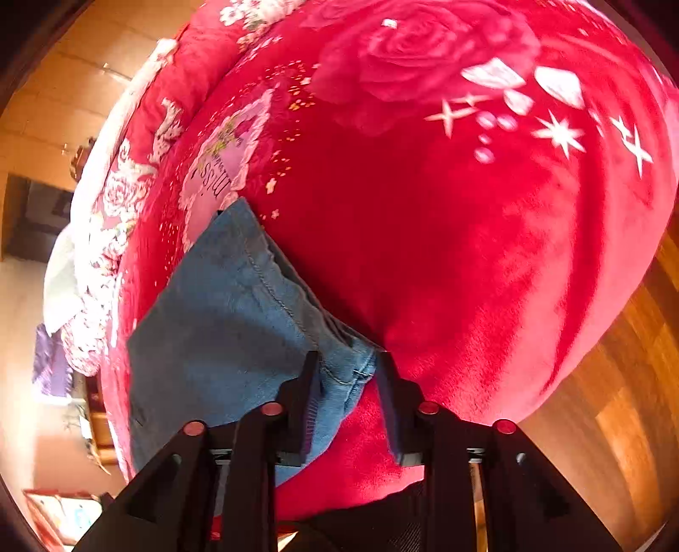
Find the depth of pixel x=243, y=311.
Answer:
16.3 cm
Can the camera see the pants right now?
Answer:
Yes
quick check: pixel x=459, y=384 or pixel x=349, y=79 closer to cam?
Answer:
Pixel x=459, y=384
